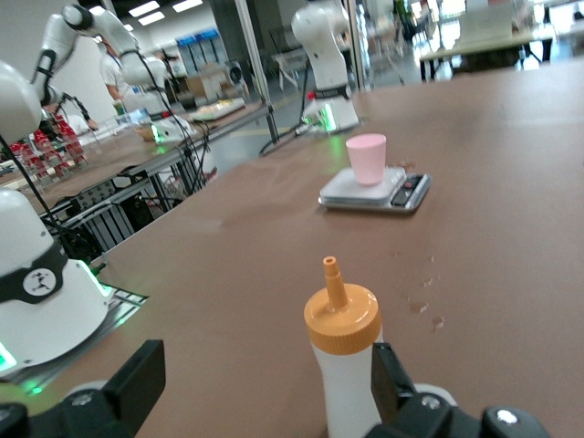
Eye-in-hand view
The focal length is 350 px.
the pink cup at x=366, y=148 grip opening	68 mm
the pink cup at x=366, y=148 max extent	104 mm
